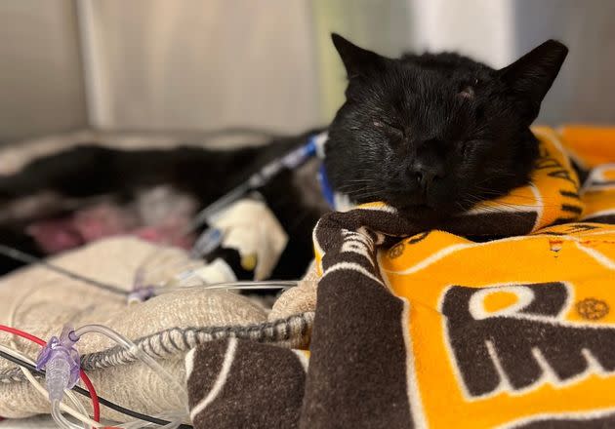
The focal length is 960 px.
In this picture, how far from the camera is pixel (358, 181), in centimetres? ~53.2 centimetres
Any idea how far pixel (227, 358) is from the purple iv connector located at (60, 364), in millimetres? ~81 millimetres
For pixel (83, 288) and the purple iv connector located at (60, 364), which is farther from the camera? Pixel (83, 288)
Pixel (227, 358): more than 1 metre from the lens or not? No
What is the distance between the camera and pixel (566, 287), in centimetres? ~45.3 centimetres
